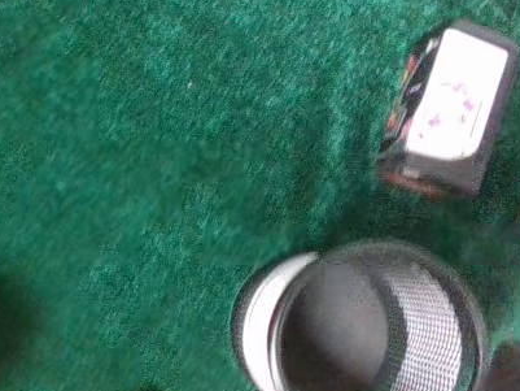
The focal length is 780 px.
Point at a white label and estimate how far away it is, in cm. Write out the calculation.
Position in the image: (453, 112)
Opposite edges: (436, 157), (480, 39)
Size in the image = sqrt((480 - 436)**2 + (157 - 39)**2) = 126 px
Actual size ~ 6.1 cm
Distance = focal length * actual size / size in the image = 780 * 6.1 / 126 = 37.8 cm
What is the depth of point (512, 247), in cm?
41.7
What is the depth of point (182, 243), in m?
0.40
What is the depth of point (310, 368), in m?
0.39
